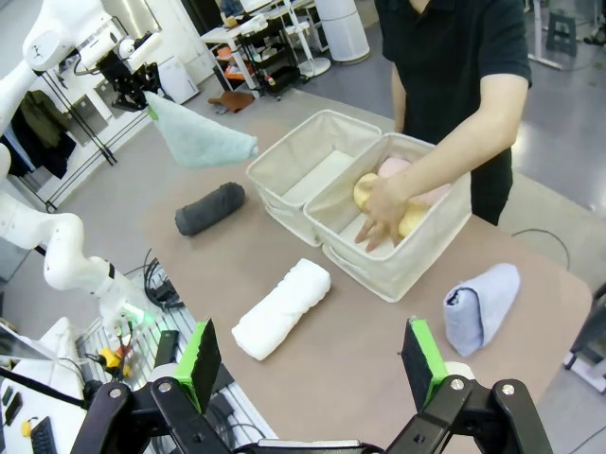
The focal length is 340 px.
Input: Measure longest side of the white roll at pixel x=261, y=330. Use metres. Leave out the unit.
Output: 0.21
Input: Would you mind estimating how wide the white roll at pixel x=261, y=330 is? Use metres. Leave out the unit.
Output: 0.08
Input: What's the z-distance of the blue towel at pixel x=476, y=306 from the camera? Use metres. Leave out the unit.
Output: 0.43
